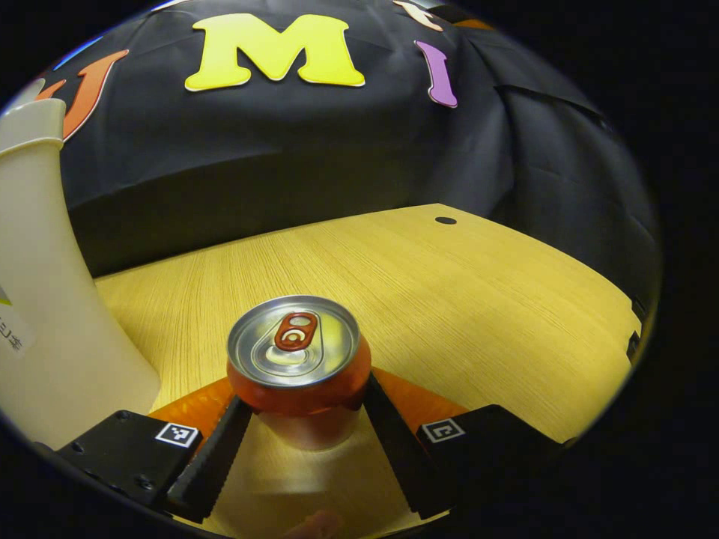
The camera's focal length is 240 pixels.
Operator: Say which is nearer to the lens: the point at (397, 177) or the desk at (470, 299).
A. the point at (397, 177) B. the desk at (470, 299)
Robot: B
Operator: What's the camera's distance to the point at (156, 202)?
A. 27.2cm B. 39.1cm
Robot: A
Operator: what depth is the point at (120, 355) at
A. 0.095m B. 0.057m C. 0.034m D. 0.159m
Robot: A
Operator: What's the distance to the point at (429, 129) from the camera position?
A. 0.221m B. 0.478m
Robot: B
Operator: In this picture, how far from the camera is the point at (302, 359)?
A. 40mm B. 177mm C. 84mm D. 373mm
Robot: C
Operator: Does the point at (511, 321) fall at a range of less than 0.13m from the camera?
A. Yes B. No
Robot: B
